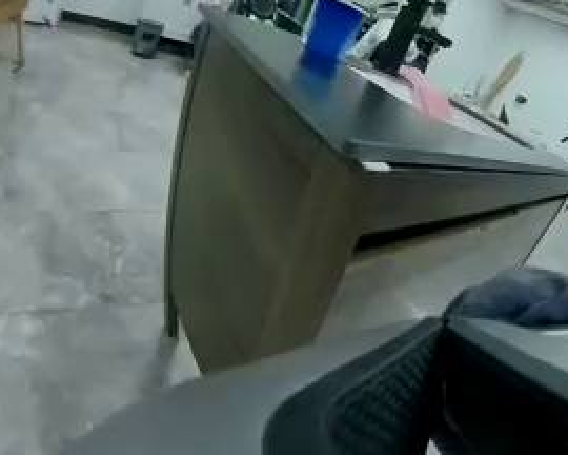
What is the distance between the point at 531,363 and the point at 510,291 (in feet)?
0.217

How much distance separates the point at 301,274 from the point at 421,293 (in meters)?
0.198

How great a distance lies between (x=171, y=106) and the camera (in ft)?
6.398

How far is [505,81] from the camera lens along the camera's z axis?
60.3cm

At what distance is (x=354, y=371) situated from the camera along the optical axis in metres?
0.077

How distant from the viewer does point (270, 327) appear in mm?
304

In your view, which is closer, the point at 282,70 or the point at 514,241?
the point at 282,70

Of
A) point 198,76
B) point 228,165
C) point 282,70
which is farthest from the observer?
point 198,76

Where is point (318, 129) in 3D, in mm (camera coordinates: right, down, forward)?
(19, -59, 192)

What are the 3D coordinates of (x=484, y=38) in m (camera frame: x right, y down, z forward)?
(2.942, -3.012, 3.730)

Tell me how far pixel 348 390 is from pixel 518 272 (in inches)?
4.08

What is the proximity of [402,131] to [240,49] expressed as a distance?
184 millimetres

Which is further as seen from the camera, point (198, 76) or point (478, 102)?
point (478, 102)

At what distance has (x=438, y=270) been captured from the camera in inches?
13.72

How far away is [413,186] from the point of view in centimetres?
20.7

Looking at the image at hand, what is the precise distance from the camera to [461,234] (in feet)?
1.054

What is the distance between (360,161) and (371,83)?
23.9 centimetres

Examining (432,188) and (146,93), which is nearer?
(432,188)

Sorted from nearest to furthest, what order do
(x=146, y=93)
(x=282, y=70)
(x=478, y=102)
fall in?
(x=282, y=70)
(x=478, y=102)
(x=146, y=93)

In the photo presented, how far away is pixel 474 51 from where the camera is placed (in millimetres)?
3840

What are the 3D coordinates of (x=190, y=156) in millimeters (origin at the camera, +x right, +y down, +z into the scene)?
(-143, -100, 503)

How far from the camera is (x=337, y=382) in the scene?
0.074 meters

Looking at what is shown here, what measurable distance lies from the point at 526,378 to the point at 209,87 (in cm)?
44.7
